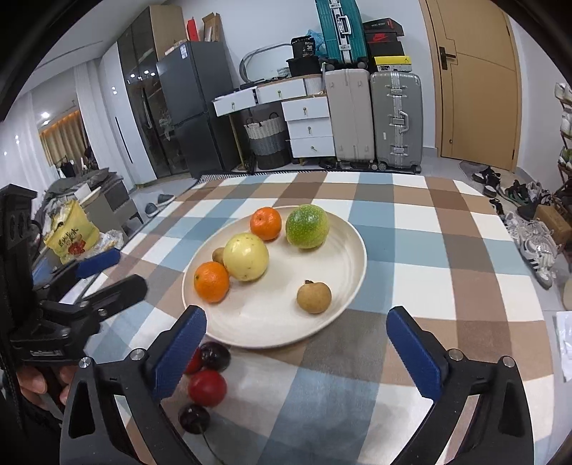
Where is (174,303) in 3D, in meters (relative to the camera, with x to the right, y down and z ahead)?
(-0.175, 0.079, 0.272)

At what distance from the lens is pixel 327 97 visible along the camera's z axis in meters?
1.452

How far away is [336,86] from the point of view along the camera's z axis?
4.437ft

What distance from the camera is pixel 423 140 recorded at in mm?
1821

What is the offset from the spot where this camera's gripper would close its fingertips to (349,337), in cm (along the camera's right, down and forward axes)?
(5.1, 5.1, 6.9)

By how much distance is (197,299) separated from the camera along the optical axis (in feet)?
0.807

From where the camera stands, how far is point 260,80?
167.6 centimetres

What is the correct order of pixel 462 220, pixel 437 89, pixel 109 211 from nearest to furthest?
pixel 462 220 < pixel 109 211 < pixel 437 89

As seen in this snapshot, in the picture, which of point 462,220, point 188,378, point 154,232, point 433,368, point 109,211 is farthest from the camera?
point 109,211

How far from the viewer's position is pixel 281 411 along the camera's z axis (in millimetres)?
152

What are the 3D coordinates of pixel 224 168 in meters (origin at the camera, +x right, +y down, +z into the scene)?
(-0.803, -0.882, 2.237)

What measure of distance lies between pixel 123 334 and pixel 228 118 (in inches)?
95.20

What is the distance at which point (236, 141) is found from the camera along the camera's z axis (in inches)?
81.85

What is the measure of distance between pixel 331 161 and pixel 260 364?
6.359ft

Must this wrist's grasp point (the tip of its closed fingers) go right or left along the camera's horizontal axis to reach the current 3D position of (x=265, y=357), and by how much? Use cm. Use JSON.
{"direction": "left", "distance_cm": 3.2}

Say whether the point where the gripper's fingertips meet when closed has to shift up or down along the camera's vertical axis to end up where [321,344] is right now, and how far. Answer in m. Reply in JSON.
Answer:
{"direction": "down", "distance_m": 0.058}

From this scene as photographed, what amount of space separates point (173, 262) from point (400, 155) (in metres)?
1.786

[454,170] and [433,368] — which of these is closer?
[433,368]

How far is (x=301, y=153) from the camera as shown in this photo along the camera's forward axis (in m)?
1.906

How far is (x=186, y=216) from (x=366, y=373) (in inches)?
19.39

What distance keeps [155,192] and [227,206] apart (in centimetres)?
289.3

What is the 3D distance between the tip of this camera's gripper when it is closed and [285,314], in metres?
0.108

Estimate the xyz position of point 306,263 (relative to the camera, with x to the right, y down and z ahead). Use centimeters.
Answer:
(1.3, 2.0, 28.2)

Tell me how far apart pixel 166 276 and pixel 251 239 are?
189mm

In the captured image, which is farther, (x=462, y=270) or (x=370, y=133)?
(x=370, y=133)

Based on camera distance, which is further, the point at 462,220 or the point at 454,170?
the point at 454,170

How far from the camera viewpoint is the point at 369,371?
6.60 inches
